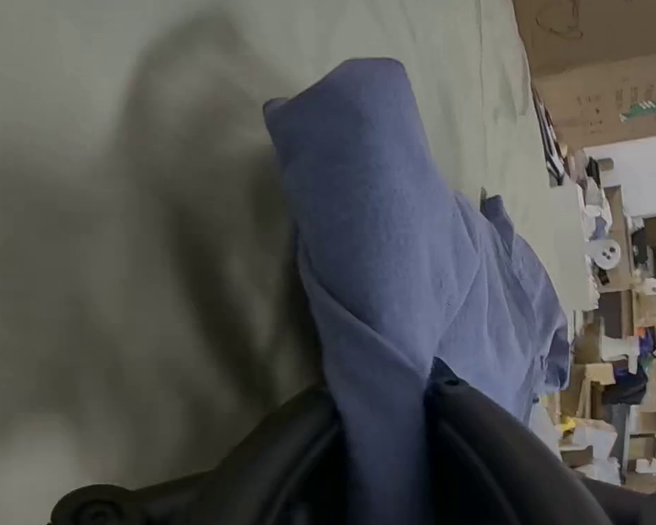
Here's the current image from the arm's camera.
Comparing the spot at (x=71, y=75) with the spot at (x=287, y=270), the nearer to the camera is the spot at (x=71, y=75).
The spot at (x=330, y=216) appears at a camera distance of 3.7 inches.
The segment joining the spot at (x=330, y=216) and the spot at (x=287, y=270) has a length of 2.4 inches.
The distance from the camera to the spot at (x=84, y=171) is 3.6 inches.
